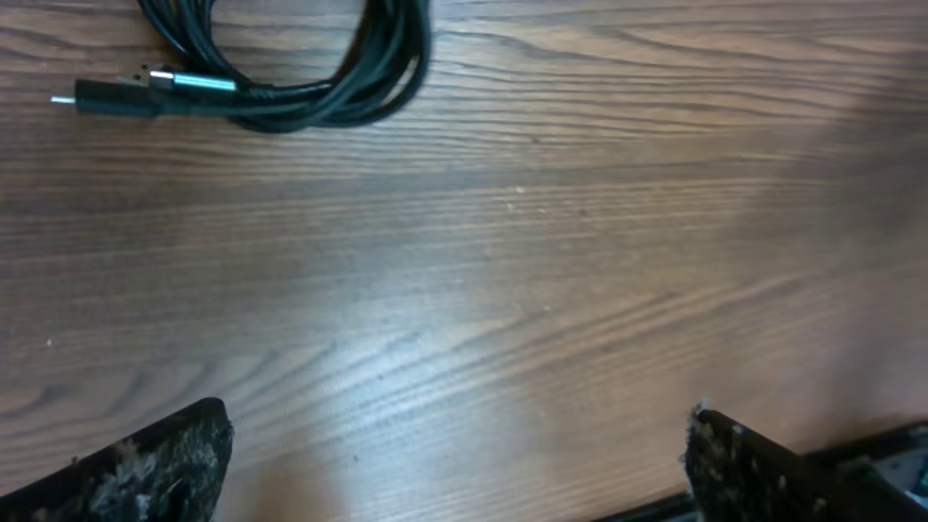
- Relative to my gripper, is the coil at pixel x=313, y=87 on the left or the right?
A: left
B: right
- A
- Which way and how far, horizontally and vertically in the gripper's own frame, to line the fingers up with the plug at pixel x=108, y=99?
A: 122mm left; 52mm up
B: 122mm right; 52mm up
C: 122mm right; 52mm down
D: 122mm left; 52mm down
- A
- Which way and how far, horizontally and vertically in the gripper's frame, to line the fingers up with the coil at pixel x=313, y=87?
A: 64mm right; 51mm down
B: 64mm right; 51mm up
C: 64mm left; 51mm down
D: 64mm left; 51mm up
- D
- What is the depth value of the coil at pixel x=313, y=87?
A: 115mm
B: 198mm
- B
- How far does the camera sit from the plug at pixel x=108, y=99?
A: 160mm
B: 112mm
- A
